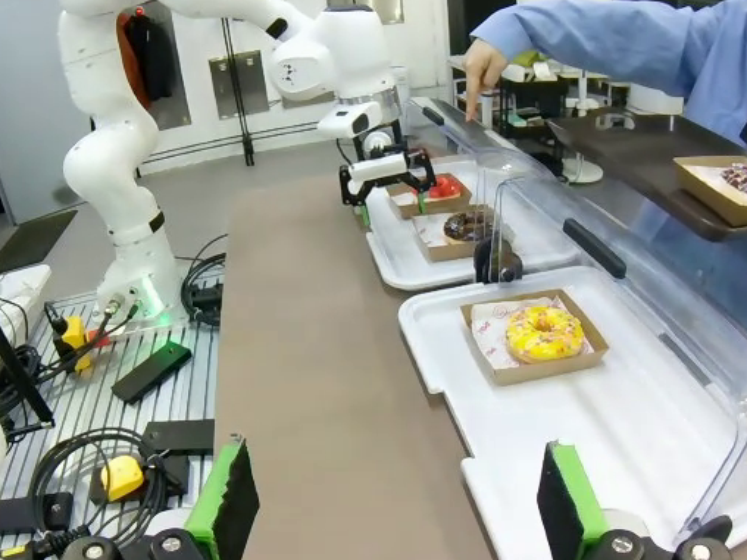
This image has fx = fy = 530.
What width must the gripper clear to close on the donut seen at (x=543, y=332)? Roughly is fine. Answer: around 9cm
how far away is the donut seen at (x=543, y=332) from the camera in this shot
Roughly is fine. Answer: around 60cm
